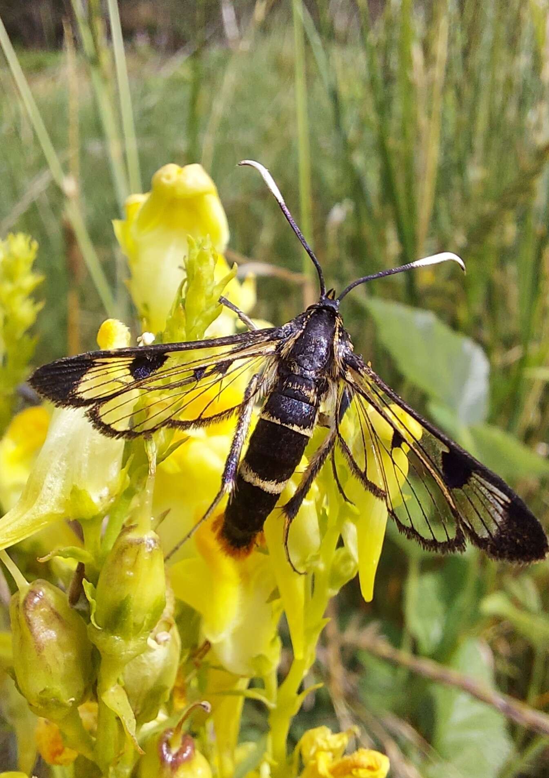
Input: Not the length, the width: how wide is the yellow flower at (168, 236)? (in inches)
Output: 0.4 in.
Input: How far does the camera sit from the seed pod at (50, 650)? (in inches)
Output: 2.4 in.
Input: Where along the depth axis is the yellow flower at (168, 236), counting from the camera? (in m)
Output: 0.083 m.
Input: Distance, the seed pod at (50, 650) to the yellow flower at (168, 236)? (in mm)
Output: 34 mm.
